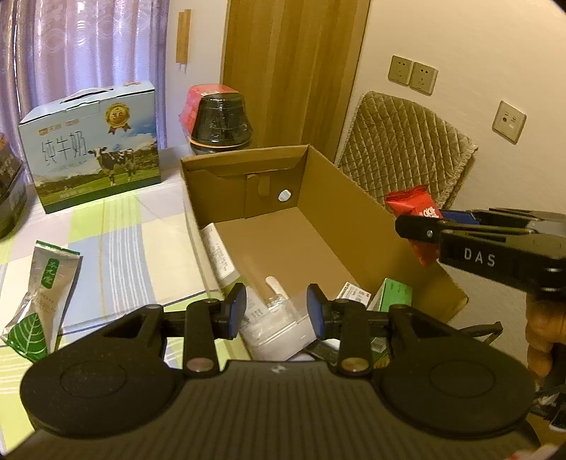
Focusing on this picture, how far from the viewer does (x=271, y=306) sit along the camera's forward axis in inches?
11.02

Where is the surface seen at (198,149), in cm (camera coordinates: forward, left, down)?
(47.4, 15.2, -14.5)

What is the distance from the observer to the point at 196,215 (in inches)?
16.10

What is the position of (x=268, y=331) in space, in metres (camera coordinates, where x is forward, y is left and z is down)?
(0.259, 0.010, 0.109)

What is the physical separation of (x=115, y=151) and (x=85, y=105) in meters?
0.11

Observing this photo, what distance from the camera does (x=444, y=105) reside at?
595 millimetres

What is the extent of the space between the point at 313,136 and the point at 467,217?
798 millimetres

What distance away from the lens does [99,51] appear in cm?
83.3

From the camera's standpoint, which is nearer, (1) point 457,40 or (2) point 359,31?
(1) point 457,40

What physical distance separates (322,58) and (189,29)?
0.49 metres

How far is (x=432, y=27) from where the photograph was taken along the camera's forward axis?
513 mm

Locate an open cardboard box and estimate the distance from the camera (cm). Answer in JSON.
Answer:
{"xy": [354, 212], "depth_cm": 35.5}

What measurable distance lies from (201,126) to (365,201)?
0.33m

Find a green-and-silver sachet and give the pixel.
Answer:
[42,301]

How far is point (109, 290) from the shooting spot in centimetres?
30.6

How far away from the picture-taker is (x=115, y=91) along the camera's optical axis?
37.3 centimetres

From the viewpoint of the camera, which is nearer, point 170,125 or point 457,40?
point 457,40

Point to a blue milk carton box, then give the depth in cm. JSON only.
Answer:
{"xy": [92, 149], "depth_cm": 37.8}

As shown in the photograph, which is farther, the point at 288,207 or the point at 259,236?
the point at 288,207

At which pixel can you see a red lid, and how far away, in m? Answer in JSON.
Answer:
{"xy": [194, 108], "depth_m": 0.461}

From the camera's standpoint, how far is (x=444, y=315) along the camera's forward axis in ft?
0.74
